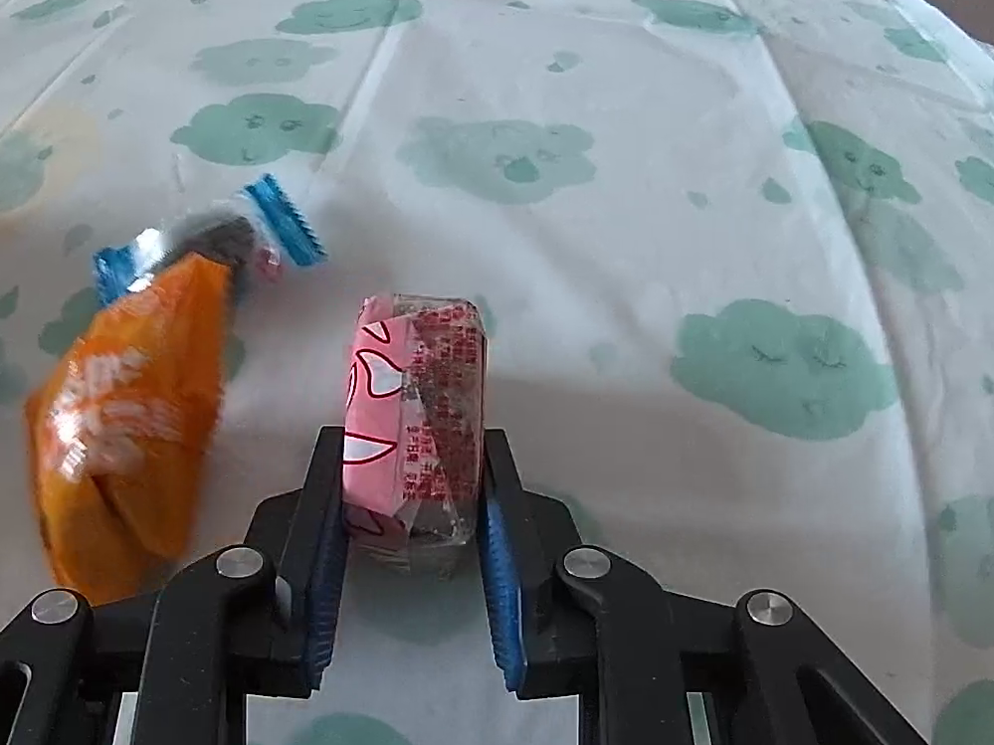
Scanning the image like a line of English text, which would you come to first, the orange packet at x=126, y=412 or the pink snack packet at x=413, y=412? The orange packet
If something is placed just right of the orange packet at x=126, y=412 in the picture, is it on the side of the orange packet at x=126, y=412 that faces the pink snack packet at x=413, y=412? Yes
